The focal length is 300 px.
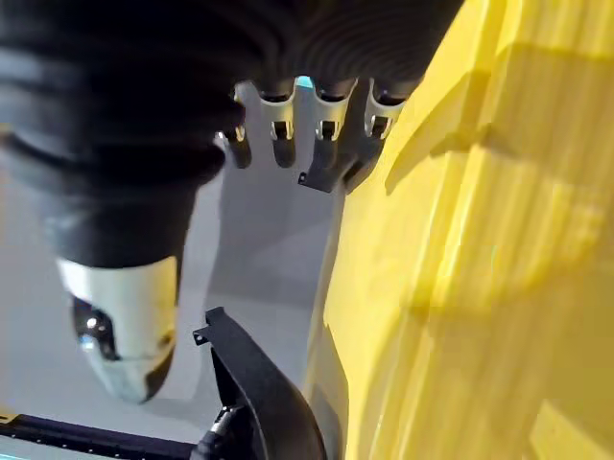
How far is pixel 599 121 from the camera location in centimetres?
12.0

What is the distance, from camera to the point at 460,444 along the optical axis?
14.2cm

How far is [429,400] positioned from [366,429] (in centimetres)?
4.8

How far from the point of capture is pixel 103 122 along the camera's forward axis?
50mm

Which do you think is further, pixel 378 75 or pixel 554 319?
pixel 554 319

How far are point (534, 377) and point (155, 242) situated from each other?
6.49 inches

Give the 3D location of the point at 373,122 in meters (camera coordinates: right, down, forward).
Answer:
(0.037, -0.056, 0.138)

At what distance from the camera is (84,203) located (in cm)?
6.1

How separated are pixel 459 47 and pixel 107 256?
0.168 m

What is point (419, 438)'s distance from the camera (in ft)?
0.479

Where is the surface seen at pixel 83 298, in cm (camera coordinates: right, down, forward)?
(-5.8, 1.5, 8.4)

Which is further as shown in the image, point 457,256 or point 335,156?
point 335,156

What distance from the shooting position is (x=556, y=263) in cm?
12.9

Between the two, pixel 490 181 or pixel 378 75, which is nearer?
pixel 378 75

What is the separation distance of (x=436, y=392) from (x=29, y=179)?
0.168 m

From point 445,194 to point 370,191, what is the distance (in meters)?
0.117

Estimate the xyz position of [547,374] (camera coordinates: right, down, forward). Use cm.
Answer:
(11.3, 5.8, 13.4)

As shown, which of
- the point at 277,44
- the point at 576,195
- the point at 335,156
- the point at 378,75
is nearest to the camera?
the point at 277,44

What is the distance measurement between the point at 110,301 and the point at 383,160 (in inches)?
7.87

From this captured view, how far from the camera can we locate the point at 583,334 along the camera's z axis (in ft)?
0.428

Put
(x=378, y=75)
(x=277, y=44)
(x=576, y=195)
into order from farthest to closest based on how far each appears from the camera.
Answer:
(x=576, y=195) → (x=378, y=75) → (x=277, y=44)

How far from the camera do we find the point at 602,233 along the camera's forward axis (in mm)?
125

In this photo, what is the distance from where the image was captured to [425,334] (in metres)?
0.142
